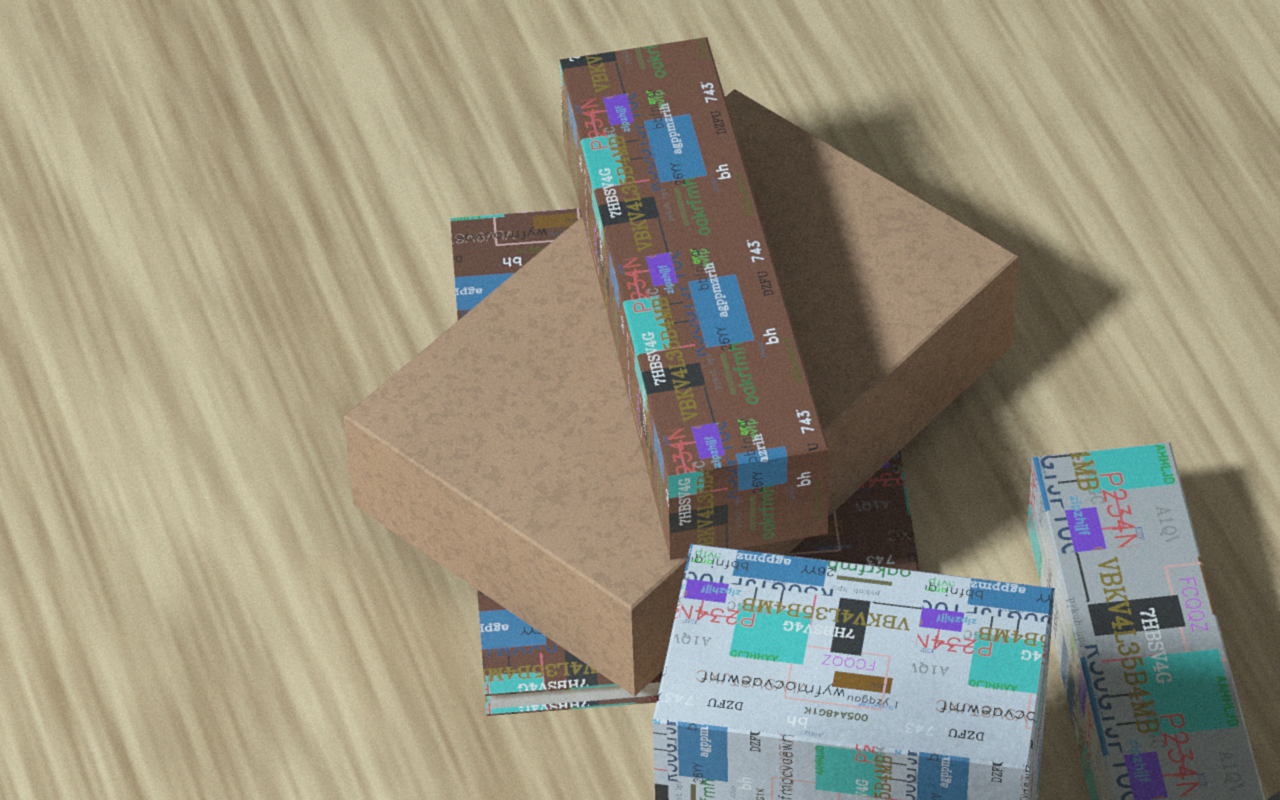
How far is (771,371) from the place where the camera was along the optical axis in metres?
1.273

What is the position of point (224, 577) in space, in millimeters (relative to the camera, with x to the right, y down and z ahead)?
(-132, 56, 1349)

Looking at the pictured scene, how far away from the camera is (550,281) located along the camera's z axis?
1354mm

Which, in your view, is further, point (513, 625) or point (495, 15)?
point (495, 15)

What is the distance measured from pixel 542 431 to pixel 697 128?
0.362 feet

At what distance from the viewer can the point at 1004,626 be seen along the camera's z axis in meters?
1.124

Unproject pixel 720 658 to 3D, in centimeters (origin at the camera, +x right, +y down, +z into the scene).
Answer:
(2.1, 6.8, 111.9)

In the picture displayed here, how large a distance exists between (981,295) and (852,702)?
0.272 metres

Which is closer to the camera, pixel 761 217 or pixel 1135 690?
pixel 1135 690

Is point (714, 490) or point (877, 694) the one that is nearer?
point (877, 694)

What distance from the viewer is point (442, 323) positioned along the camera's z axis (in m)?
1.418

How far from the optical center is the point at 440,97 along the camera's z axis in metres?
1.489

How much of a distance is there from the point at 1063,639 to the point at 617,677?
137mm

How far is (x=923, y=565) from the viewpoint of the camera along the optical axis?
1.346 m

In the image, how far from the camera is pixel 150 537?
136.0 cm

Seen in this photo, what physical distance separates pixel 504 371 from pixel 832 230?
12.0 cm

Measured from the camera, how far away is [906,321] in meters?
1.340
